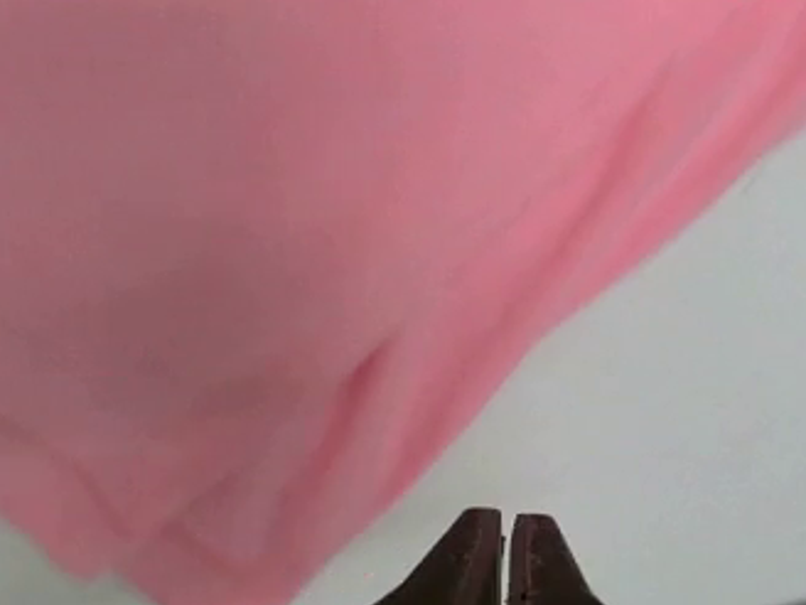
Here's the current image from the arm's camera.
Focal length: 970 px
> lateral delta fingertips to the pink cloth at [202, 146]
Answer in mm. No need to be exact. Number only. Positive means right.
-68
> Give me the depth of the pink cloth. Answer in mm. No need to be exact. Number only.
207
